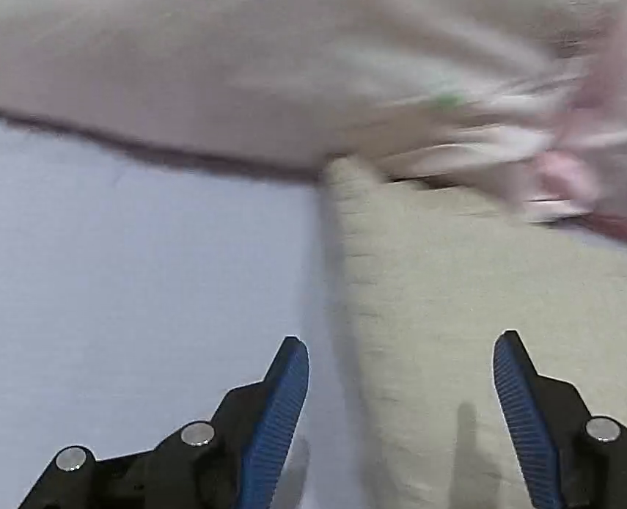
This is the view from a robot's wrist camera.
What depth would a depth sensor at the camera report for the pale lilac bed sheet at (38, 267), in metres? From where the picture was taken, the pale lilac bed sheet at (38, 267) is about 0.19 m away.
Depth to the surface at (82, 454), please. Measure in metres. The surface at (82, 454) appears at a camera distance of 0.07 m.
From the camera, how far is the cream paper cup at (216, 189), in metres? I don't see a cream paper cup.
